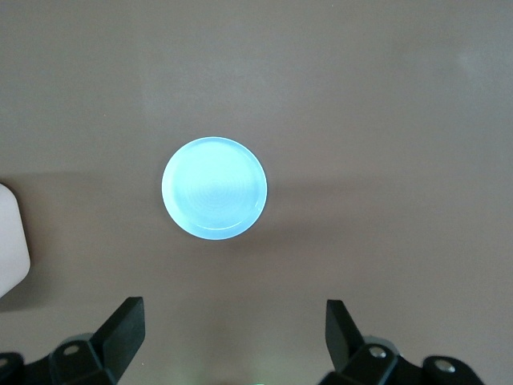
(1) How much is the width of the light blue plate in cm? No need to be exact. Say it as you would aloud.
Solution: eighteen centimetres
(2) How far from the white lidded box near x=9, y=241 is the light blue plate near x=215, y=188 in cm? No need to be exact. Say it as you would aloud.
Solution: thirty-five centimetres
